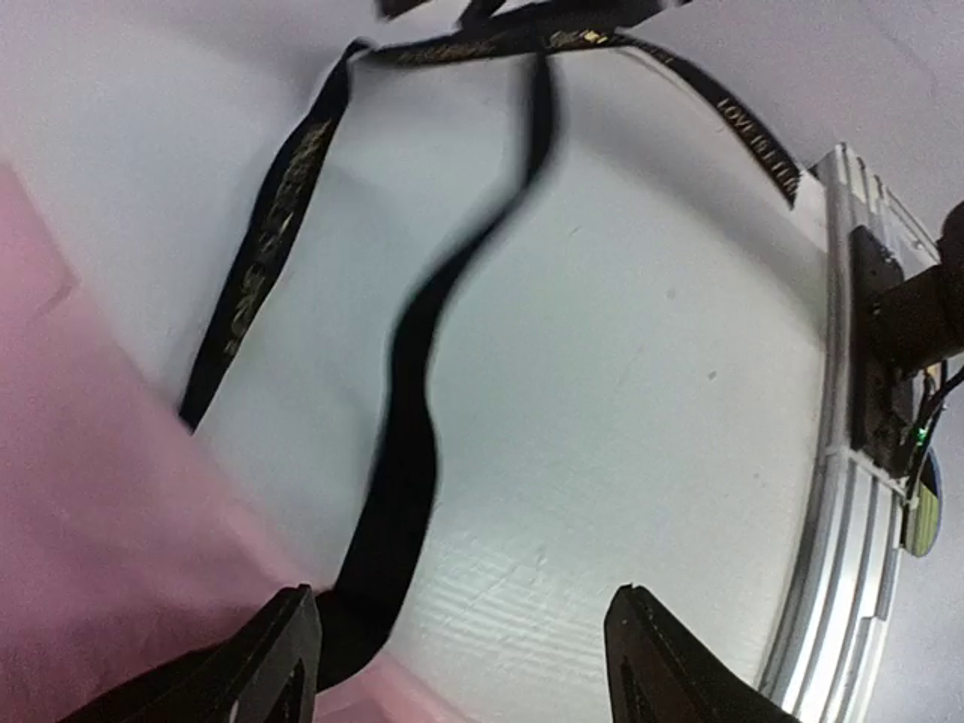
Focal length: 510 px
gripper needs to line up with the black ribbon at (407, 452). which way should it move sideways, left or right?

left

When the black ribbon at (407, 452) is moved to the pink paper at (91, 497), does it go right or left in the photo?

left

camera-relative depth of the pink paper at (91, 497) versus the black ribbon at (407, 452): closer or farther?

closer

